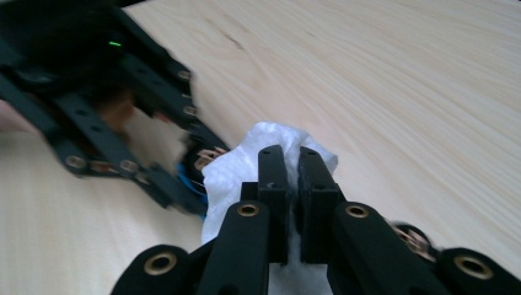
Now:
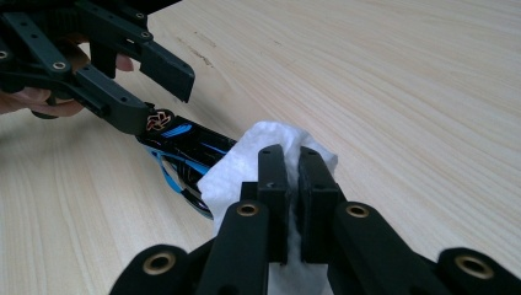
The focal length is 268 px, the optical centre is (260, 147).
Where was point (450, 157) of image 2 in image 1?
[486, 163]
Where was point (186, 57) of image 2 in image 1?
[216, 39]
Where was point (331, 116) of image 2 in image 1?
[368, 112]
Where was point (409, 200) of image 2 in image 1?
[448, 200]
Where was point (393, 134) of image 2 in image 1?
[430, 135]
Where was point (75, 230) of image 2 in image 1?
[110, 202]
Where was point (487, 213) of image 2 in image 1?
out of view
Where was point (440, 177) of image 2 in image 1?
[477, 181]
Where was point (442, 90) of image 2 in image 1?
[478, 97]
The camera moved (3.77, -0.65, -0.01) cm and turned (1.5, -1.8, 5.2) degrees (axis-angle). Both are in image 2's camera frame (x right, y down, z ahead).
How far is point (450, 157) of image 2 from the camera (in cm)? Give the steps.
In image 1: (486, 163)
Lens distortion: small
Without the rotation = (486, 163) rotated by (-1.5, 1.8, -5.2) degrees = (502, 149)
Disparity in x = 502 - 450 = 52 px
Pixels from centre = 502 - 260 = 242 px
Depth = (focal length * move right - pixels from centre * move ahead) / disparity = (268 * 3.77 - 242 * (-0.01)) / 52 = (1010.36 - (-2.42)) / 52 = 1012.78 / 52 = 19.5 cm
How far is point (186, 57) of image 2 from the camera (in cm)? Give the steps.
In image 1: (216, 39)
Lens distortion: small
Without the rotation = (216, 39) rotated by (-1.5, 1.8, -5.2) degrees = (216, 52)
Disparity in x = 216 - 186 = 30 px
Pixels from centre = 216 - 260 = -44 px
Depth = (focal length * move right - pixels from centre * move ahead) / disparity = (268 * 3.77 - (-44) * (-0.01)) / 30 = (1010.36 - 0.44) / 30 = 1009.92 / 30 = 33.7 cm
